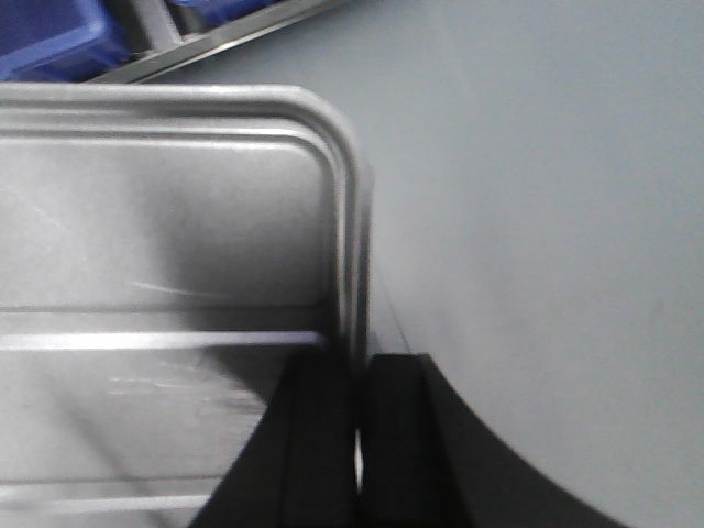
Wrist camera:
Input: How far does pixel column 205, row 301 lie from the point of view of this shot?
Output: 4.4 inches
Input: How far does pixel column 197, row 190 lie from the point of view of this shot?
Output: 4.1 inches
Input: How far does pixel column 152, row 356 lie from the point of view of this shot?
Output: 4.7 inches
Input: How far does pixel column 37, row 205 lie from the point of view of this shot?
Output: 4.1 inches
Input: How far does pixel column 65, row 465 lie from the point of view of this shot?
Output: 5.2 inches
Input: How far does pixel column 288, row 392 lie from the point of view of this shot?
Output: 3.7 inches
Input: Please report the distance between the lens and pixel column 69, row 249.
Output: 4.2 inches
